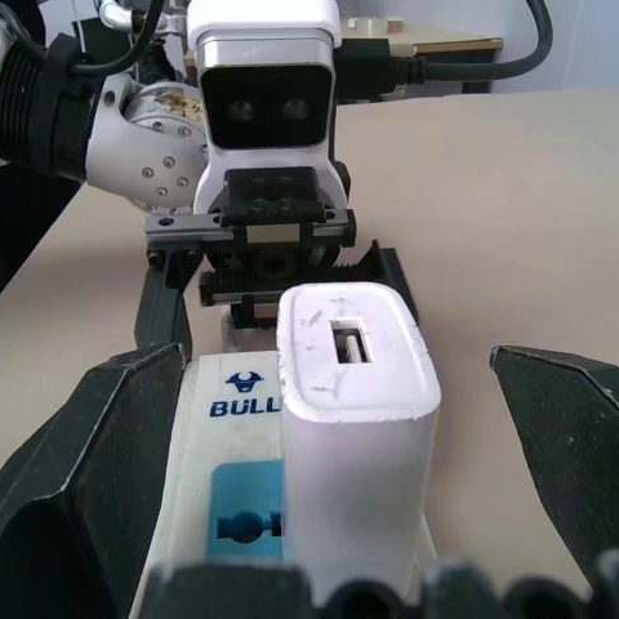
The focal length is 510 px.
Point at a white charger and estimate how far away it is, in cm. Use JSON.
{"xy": [359, 426], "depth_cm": 7.4}
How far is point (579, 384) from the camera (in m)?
0.08
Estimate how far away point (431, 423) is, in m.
0.07
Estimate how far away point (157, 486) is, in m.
0.09
